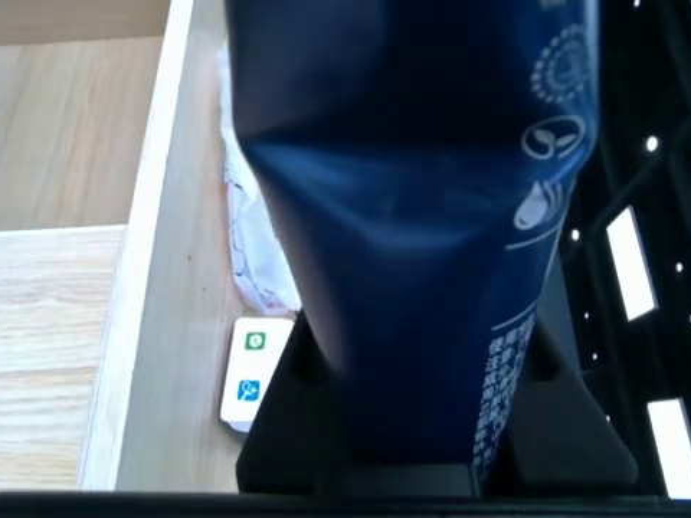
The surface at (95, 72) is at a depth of 1.07 m.
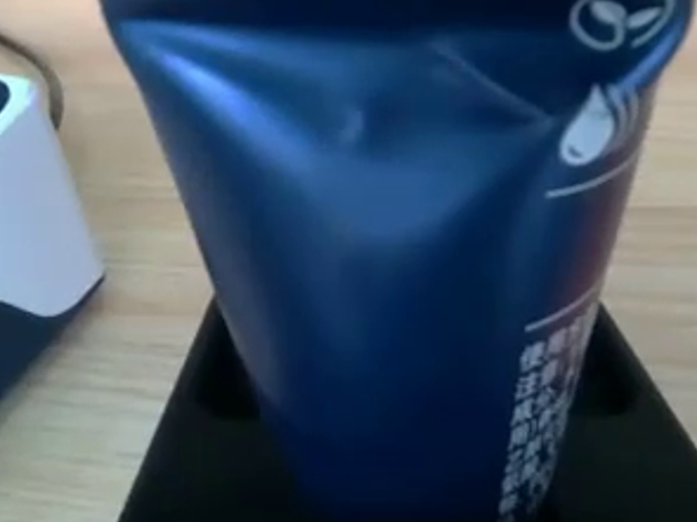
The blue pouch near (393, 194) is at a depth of 0.05 m.
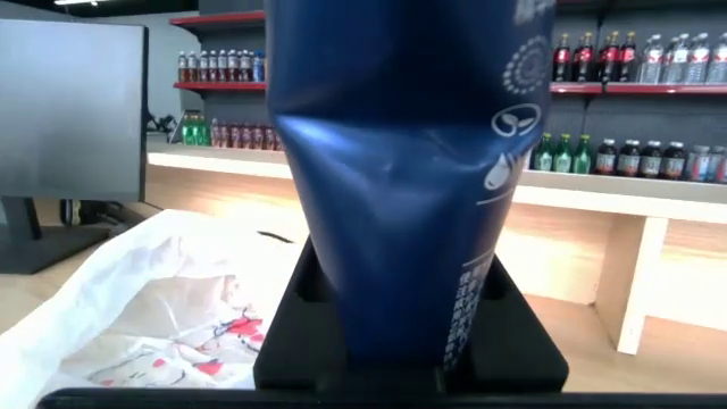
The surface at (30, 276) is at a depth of 0.57 m.
